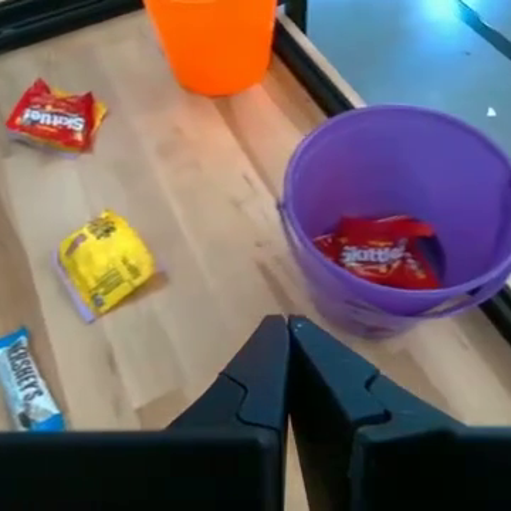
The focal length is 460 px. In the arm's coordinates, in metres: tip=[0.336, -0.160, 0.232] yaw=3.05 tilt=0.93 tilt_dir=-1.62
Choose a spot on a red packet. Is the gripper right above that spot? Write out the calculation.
Red packet: pixel (378, 256)
Going straight down, the gripper lands at: (284, 472)
Offset right in the image: about 0.078 m
Offset up in the image: about 0.149 m
Image right, in the arm's axes = (cos(yaw), sin(yaw)) = (cos(3.05), sin(3.05)) = (-0.996, 0.091)
Image up, in the arm's axes = (-sin(yaw), cos(yaw)) = (-0.091, -0.996)
Move = offset right * image right + offset up * image up = 0.078 * (-0.996, 0.091) + 0.149 * (-0.091, -0.996) = (-0.091, -0.141) m
New position = tip + move = (0.336, -0.160) + (-0.091, -0.141) = (0.245, -0.301) m
Length of the move = sqrt((-0.091)^2 + (-0.141)^2) = 0.168 m
Lined up (within 0.02 m)? 0.168 >= 0.02, so no
